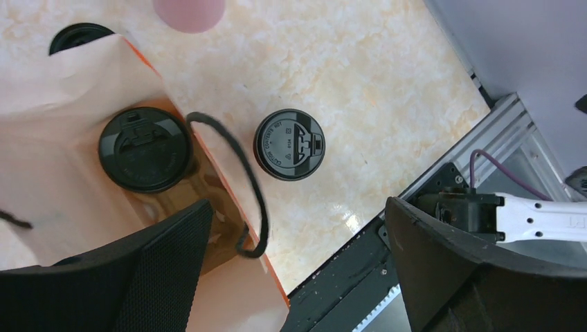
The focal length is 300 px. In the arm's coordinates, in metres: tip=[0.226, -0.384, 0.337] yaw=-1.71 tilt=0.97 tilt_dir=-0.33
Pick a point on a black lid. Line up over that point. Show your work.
Black lid: pixel (290, 145)
Where the gripper would land: (243, 193)
Offset right in the picture ≈ 0.045 m
Offset up in the picture ≈ 0.060 m
Picture right, in the arm's axes = (cos(yaw), sin(yaw)) = (cos(-1.71), sin(-1.71)) = (-0.139, -0.990)
Picture up, in the arm's axes = (-sin(yaw), cos(yaw)) = (0.990, -0.139)
Move = offset right × picture right + offset up × picture up = 0.045 × (-0.139, -0.990) + 0.060 × (0.990, -0.139) = (0.053, -0.053) m
Goal = tip + move = (0.226, -0.384) + (0.053, -0.053) = (0.279, -0.437) m
Distance to move = √(0.053² + (-0.053)²) = 0.075 m
Lined up before moving (within 0.02 m)? 0.075 ≥ 0.02, so no
